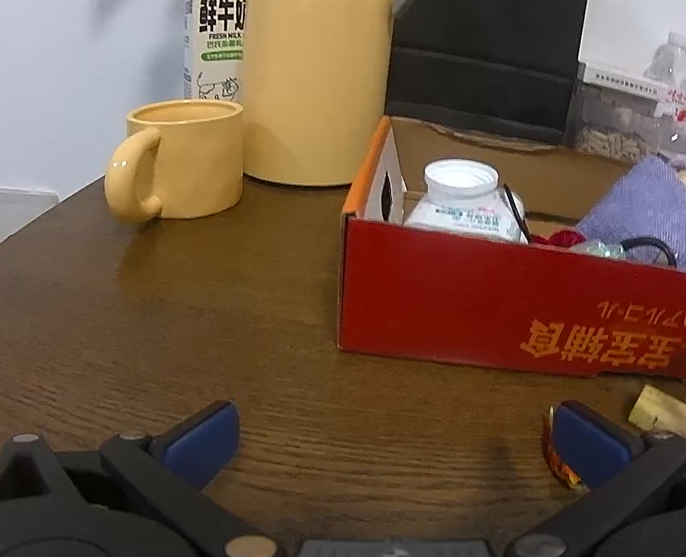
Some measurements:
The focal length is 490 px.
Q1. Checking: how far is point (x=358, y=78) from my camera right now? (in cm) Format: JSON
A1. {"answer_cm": 39.5}

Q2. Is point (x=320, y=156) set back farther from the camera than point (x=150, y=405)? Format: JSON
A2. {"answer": true}

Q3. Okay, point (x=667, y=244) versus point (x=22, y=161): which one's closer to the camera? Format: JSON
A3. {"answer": "point (x=667, y=244)"}

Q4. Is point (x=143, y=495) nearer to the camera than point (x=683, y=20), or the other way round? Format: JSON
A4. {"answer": "point (x=143, y=495)"}

